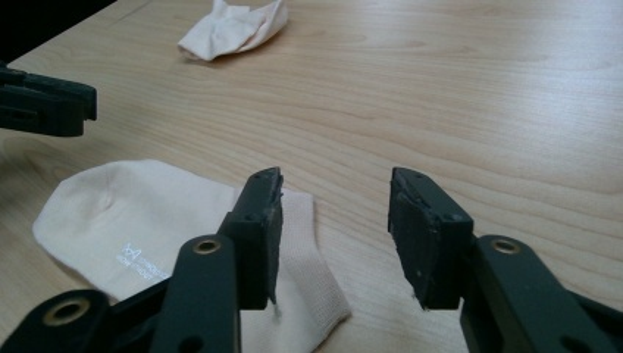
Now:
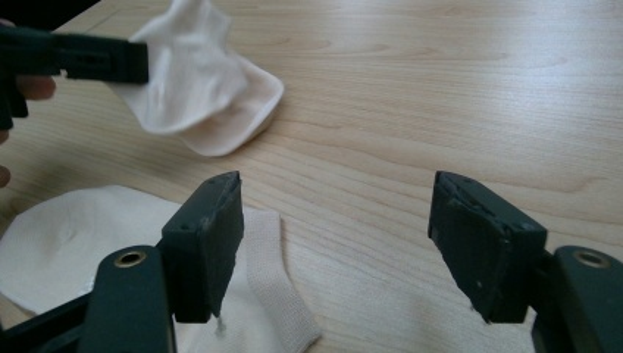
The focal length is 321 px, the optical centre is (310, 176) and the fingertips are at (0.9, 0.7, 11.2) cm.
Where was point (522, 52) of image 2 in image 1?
[563, 54]
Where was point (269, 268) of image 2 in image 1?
[303, 246]
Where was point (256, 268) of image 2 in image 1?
[290, 245]
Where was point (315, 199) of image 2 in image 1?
[347, 185]
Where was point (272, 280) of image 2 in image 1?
[305, 257]
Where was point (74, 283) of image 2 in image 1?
[111, 247]
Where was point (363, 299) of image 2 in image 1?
[393, 282]
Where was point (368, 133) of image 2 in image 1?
[402, 125]
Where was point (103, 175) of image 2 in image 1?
[139, 150]
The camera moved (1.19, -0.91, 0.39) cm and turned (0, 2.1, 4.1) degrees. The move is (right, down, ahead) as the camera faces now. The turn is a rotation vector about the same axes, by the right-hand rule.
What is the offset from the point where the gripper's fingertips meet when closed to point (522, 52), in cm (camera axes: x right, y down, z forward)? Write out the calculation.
Match in image 1: (563, 54)
Lens distortion: small
With the camera's turn undone = (563, 54) rotated by (0, -2.1, -4.1) degrees = (535, 40)
Shift in x = 535 - 522 = 13 px
Pixels from centre = 535 - 310 = 225 px
Depth = (focal length · move right - pixels from centre · move ahead) / shift = (321 · 1.19 - 225 · 0.39) / 13 = (381.99 - 87.75) / 13 = 294.24 / 13 = 22.6 cm
Right of the camera ≈ 15.1 cm
Down from the camera ≈ -8.8 cm
Offset = (right, down, depth) - fingertips = (15.1, -8.8, 22.6) - (0.9, 0.7, 11.2) = (14.2, -9.5, 11.4) cm
Between the fingers? no
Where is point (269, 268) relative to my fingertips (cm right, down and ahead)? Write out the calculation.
Match in image 1: (303, 246)
Lens distortion: small
With the camera's turn undone = (303, 246) rotated by (0, -2.1, -4.1) degrees = (296, 247)
Shift in x = 296 - 269 = 27 px
Pixels from centre = 296 - 310 = -14 px
Depth = (focal length · move right - pixels from centre · move ahead) / shift = (321 · 1.19 - (-14) · 0.39) / 27 = (381.99 - (-5.46)) / 27 = 387.45 / 27 = 14.3 cm
Right of the camera = (x - centre x) · depth / focal length = (269 - 310) · 14.3 / 321 = -1.8 cm
Down from the camera = (y - centre y) · depth / focal length = (268 - 176) · 14.3 / 321 = 4.1 cm
Offset = (right, down, depth) - fingertips = (-1.8, 4.1, 14.3) - (0.9, 0.7, 11.2) = (-2.7, 3.4, 3.1) cm
Between the fingers? no
